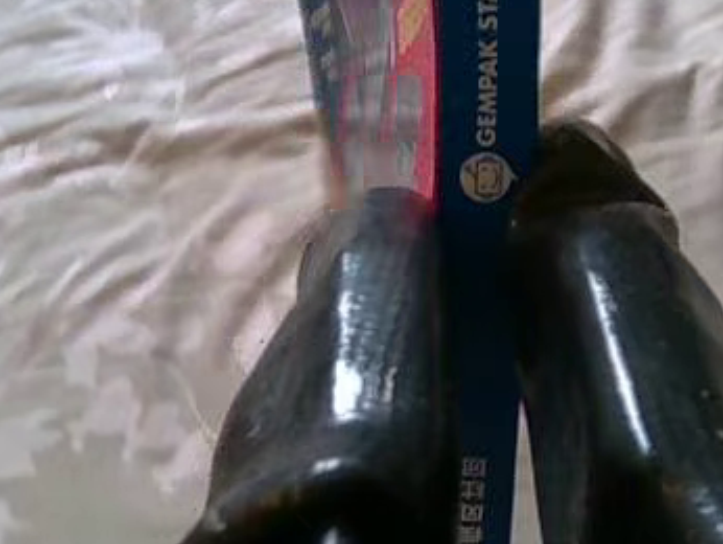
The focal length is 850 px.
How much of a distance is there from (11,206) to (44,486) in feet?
0.533

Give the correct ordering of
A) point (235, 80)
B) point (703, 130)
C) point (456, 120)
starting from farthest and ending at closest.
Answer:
1. point (235, 80)
2. point (703, 130)
3. point (456, 120)

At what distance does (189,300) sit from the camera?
0.400 metres

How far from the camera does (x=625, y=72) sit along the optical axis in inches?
16.44

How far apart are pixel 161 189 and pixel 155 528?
6.96 inches

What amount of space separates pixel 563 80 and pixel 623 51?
0.123ft

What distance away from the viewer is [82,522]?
13.82 inches

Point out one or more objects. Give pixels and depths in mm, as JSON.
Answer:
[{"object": "book", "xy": [481, 57], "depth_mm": 75}]

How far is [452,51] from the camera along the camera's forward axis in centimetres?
7.5

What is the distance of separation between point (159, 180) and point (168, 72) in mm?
80

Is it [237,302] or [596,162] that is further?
[237,302]

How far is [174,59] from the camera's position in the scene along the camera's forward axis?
1.626 ft

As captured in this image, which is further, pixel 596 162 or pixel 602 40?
pixel 602 40

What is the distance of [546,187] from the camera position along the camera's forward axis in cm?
7.8

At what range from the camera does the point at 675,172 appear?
37.9 centimetres

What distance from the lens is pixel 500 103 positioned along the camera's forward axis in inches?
3.02

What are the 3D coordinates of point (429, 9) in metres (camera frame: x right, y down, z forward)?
(0.006, -0.023, 0.074)

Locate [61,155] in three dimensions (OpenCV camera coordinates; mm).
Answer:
(-160, -62, 470)
